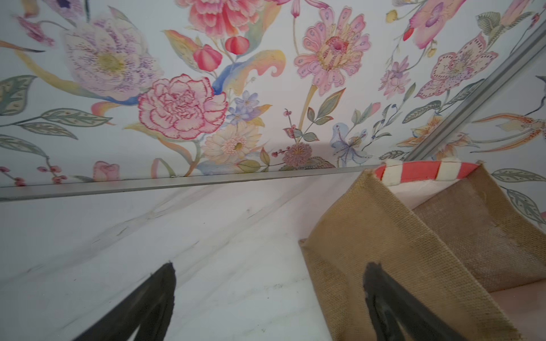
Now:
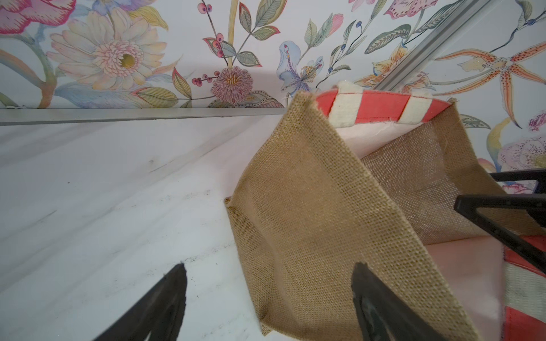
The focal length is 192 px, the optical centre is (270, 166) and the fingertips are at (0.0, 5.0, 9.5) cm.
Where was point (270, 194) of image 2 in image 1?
[344, 231]
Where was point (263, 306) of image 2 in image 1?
[339, 334]
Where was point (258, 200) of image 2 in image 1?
[336, 236]
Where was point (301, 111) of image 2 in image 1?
[366, 178]
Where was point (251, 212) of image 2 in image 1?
[325, 249]
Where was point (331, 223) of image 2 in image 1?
[393, 248]
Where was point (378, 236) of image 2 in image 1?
[426, 253]
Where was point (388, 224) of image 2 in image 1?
[431, 245]
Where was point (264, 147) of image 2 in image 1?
[340, 199]
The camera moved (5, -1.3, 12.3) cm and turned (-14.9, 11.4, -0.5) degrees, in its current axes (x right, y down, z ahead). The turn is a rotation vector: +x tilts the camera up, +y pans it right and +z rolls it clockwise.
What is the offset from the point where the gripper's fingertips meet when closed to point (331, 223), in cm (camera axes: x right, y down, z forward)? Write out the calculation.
Same point in image 1: (393, 248)
Lens distortion: small, but non-square pixels can throw off triangulation
Depth by eye ≈ 14.1 cm
Right of the camera ≈ 4.5 cm
Down from the camera ≈ 3.9 cm
Offset = (right, down, depth) - fingertips = (4.5, 3.9, 14.1) - (0.0, 5.0, 9.5) = (4.5, -1.1, 4.6) cm
Would closing now pinch that exact spot? no
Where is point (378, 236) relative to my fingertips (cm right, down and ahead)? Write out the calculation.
Same point in image 1: (426, 253)
Lens distortion: small, but non-square pixels can throw off triangulation
Depth by eye ≈ 11.8 cm
Right of the camera ≈ 6.6 cm
Down from the camera ≈ 4.1 cm
Offset = (right, down, depth) - fingertips = (6.6, 4.1, 11.8) - (0.0, 5.0, 9.5) = (6.6, -0.9, 2.3) cm
Would closing now pinch that exact spot? no
